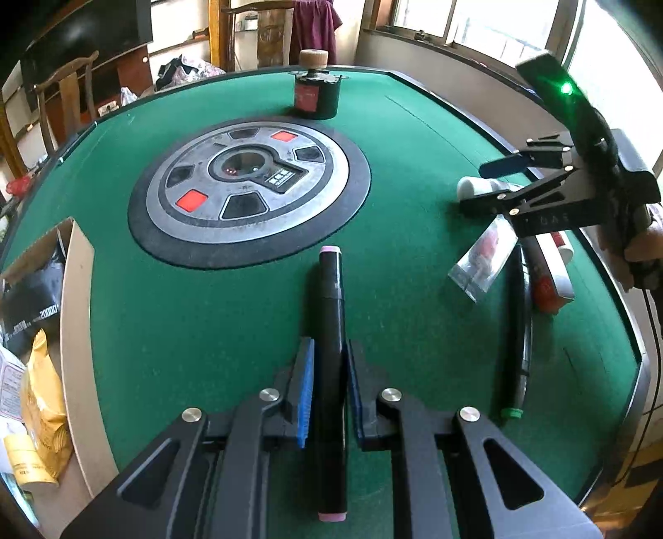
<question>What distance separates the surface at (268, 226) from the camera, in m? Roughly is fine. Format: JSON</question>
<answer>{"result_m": 0.17}</answer>
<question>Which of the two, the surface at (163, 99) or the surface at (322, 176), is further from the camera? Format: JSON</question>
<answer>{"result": "surface at (163, 99)"}</answer>
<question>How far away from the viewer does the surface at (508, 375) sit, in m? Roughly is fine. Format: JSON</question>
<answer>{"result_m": 0.13}</answer>
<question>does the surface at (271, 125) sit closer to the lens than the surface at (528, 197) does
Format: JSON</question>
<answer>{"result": false}</answer>
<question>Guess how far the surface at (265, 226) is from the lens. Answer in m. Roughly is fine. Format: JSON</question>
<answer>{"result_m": 0.17}</answer>
